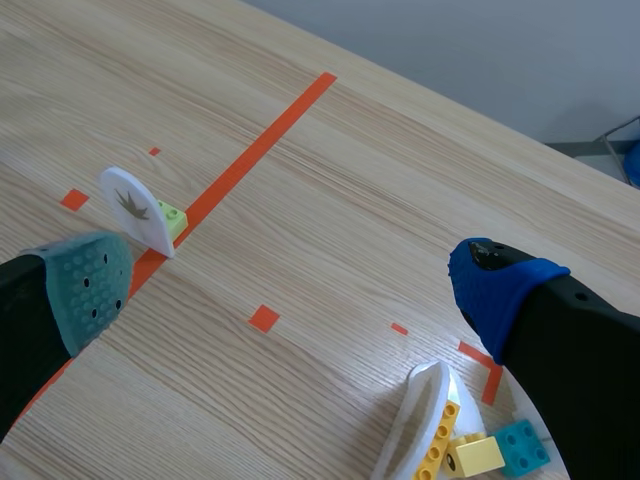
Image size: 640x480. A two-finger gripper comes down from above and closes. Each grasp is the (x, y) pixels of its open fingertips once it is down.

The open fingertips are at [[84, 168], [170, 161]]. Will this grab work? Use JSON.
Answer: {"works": false, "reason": "misses"}

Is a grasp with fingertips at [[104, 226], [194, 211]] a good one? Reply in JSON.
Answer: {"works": false, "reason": "slips"}

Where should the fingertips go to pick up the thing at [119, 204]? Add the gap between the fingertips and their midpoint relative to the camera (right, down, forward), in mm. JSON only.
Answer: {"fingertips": [[100, 212], [177, 193]], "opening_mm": 59, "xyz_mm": [-150, -28, 312]}

